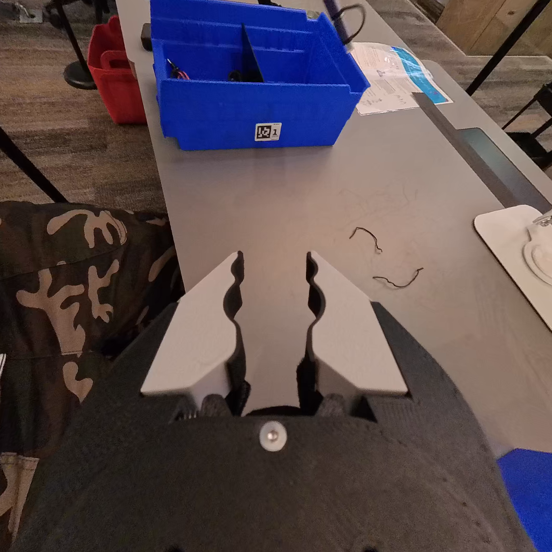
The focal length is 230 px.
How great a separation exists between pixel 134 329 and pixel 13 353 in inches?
4.93

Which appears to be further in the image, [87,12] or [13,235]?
[87,12]

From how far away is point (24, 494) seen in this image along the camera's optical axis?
0.687 feet

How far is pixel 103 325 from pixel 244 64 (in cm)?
48.7

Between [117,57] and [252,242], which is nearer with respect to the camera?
[252,242]

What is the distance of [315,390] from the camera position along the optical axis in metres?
0.251

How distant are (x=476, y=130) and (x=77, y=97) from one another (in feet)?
6.259

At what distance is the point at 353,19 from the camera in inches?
27.05

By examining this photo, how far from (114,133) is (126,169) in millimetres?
270

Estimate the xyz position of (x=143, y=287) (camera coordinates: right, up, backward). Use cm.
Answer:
(-19.1, -1.6, -33.4)

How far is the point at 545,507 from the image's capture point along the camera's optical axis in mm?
172

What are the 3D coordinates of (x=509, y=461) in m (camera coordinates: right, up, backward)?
(0.243, -0.193, -0.241)

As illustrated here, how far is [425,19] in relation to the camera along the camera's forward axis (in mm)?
2591

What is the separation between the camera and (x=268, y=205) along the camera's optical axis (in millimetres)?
346

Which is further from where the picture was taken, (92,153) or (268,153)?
(92,153)

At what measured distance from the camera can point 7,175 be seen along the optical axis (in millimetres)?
1062

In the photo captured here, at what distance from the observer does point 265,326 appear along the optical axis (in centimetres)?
27.3

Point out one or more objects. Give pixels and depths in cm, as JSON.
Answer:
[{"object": "blue plastic divided bin", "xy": [254, 110], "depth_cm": 32.2}]
